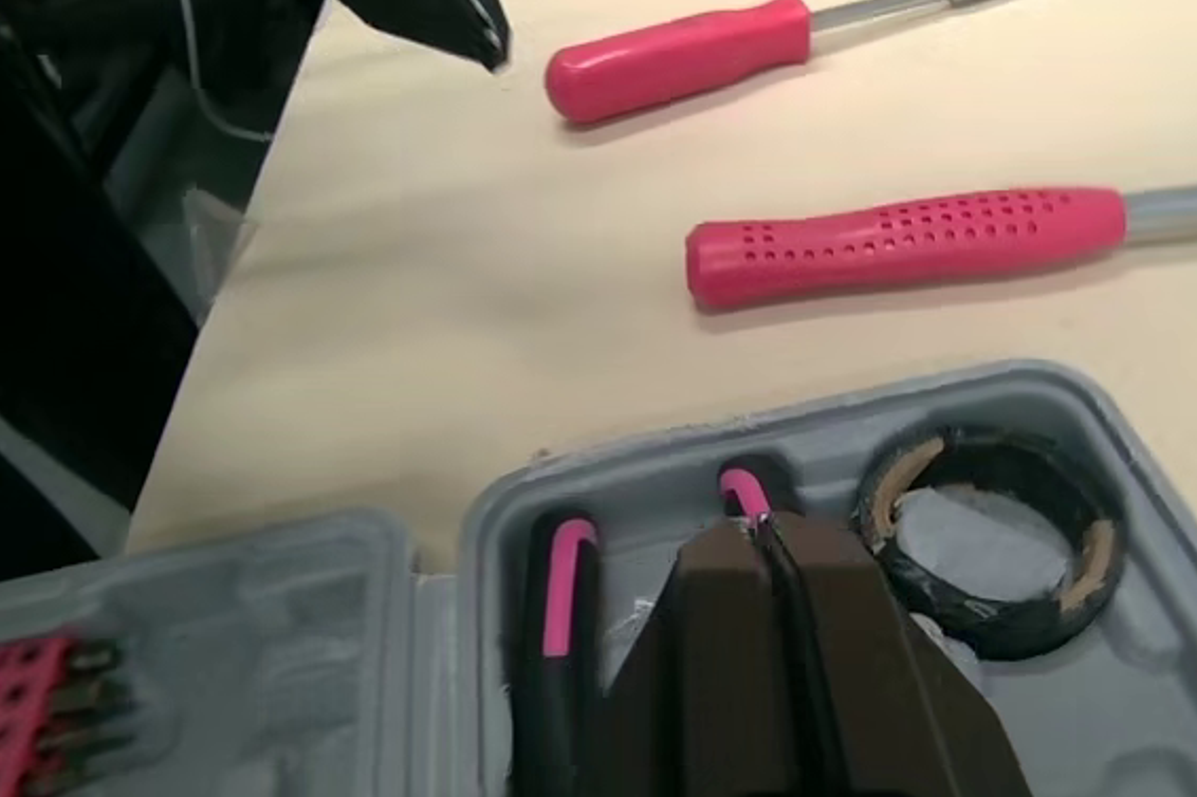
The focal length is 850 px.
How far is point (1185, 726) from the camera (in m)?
0.130
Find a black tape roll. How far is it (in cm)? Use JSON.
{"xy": [1016, 466], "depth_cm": 16.1}
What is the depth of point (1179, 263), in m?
0.215
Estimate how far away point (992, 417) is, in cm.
16.9
